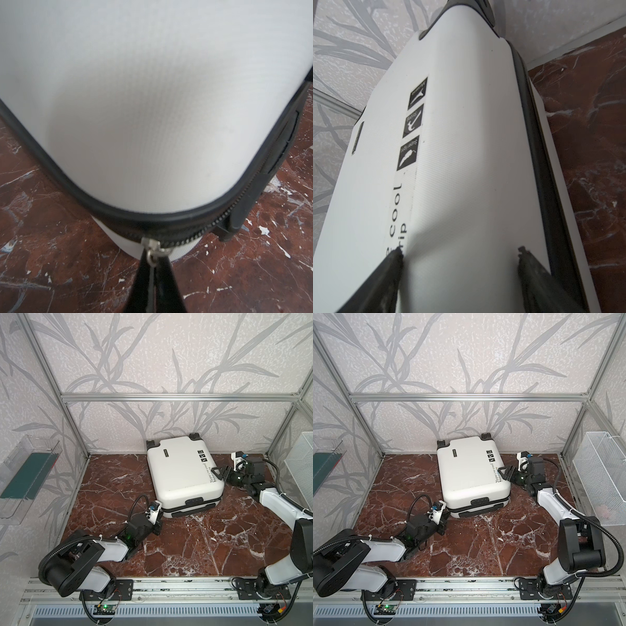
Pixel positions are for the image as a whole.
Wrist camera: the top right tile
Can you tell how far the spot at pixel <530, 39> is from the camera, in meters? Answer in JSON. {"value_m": 0.354}
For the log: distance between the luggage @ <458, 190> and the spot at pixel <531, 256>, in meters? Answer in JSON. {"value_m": 0.046}
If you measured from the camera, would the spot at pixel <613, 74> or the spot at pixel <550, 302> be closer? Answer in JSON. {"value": "spot at pixel <550, 302>"}
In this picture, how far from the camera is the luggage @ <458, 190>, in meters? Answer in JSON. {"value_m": 0.096}
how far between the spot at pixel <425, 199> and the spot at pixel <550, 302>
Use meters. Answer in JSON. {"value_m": 0.068}
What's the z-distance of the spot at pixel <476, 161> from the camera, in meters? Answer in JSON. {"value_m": 0.103}
